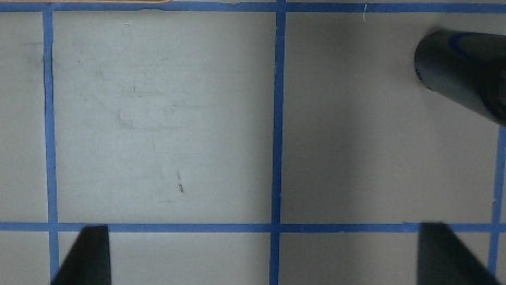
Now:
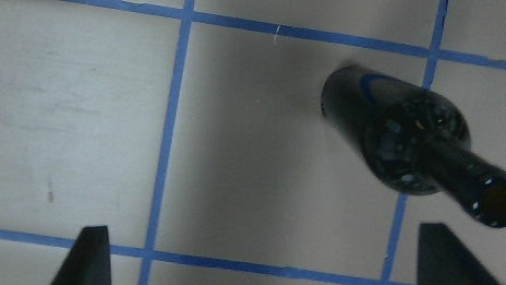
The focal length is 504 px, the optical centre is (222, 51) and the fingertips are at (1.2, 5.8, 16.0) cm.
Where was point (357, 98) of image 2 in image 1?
[455, 58]
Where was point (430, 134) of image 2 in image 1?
out of view
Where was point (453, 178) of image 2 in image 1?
out of view
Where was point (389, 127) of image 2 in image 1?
[505, 76]
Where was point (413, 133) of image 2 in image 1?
out of view
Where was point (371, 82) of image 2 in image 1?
[460, 41]
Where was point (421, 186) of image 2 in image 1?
out of view
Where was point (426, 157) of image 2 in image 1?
out of view
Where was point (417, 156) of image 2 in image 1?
out of view
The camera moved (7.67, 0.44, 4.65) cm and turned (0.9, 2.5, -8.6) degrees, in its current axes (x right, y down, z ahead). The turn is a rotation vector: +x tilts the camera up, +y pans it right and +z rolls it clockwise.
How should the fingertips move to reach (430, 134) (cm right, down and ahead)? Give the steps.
In image 1: out of view, so can't triangulate
Depth by eye ≈ 31.4 cm
Right of the camera = (x - centre x) · depth / focal length = (430 - 222) · 31.4 / 504 = 13.0 cm
Down from the camera = (y - centre y) · depth / focal length = (134 - 51) · 31.4 / 504 = 5.2 cm
From the fingertips = (right, down, depth) - fingertips = (13.0, 5.2, 31.4) - (1.2, 5.8, 16.0) = (11.8, -0.6, 15.4) cm
If I closed now, would that point be between the fingertips? no
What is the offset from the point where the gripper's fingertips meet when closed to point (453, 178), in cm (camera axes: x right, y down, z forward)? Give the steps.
In image 1: out of view, so can't triangulate
Depth by eye ≈ 26.5 cm
Right of the camera = (x - centre x) · depth / focal length = (453 - 222) · 26.5 / 504 = 12.1 cm
Down from the camera = (y - centre y) · depth / focal length = (178 - 51) · 26.5 / 504 = 6.7 cm
From the fingertips = (right, down, depth) - fingertips = (12.1, 6.7, 26.5) - (1.2, 5.8, 16.0) = (10.9, 0.9, 10.5) cm
If I closed now, would that point be between the fingertips? no
